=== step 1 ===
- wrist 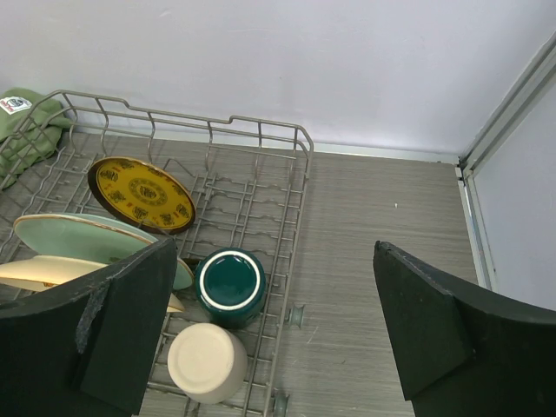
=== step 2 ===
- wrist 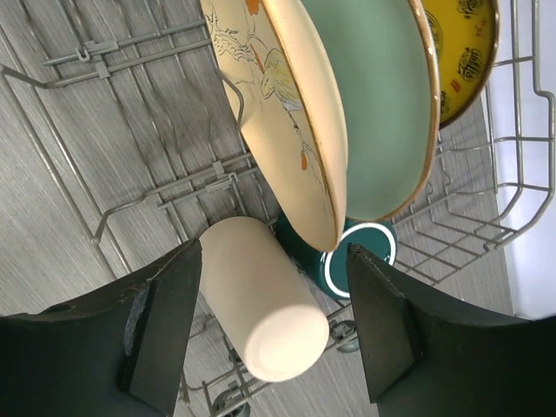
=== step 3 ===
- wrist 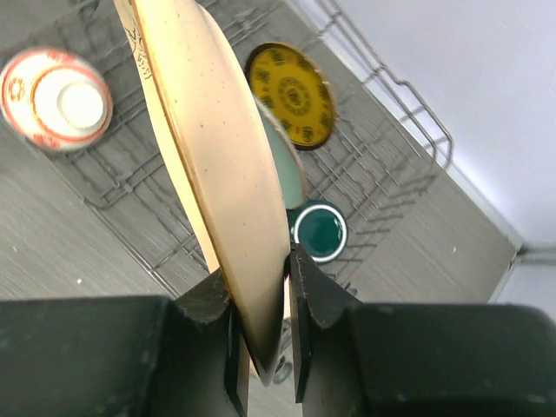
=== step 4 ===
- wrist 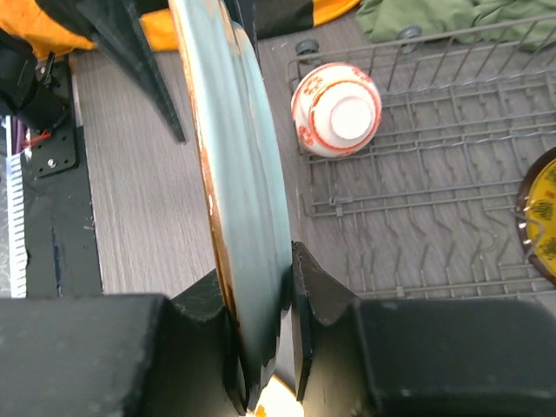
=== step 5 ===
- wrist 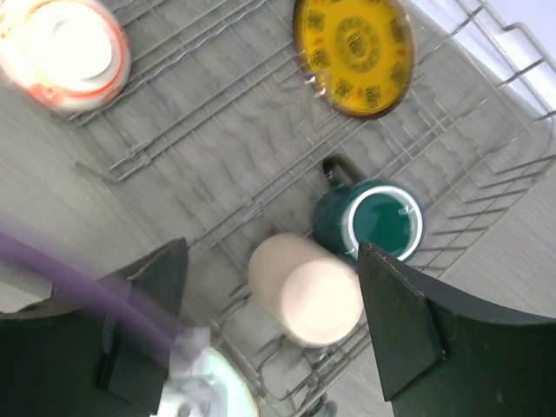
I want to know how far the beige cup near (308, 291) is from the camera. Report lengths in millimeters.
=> 234 mm
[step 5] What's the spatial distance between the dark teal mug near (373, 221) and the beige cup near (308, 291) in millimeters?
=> 99 mm
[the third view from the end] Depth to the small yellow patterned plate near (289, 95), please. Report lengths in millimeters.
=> 454 mm
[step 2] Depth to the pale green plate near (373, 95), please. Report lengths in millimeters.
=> 197 mm
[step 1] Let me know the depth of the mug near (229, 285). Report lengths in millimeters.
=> 391 mm
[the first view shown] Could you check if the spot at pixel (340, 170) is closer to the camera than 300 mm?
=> nope
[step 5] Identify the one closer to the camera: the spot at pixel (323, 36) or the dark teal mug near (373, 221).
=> the dark teal mug near (373, 221)
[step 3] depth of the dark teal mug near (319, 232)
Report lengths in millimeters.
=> 419 mm
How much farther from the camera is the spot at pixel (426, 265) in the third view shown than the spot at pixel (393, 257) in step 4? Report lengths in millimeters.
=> 157 mm
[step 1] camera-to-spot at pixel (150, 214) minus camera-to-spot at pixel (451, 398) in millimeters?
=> 427 mm
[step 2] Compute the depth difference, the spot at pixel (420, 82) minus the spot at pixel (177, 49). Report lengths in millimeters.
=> -124 mm
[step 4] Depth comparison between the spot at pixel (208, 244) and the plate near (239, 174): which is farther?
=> the spot at pixel (208, 244)
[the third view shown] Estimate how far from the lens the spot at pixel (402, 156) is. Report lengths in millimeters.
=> 578 mm
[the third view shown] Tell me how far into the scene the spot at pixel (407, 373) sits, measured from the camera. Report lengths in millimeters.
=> 30 mm
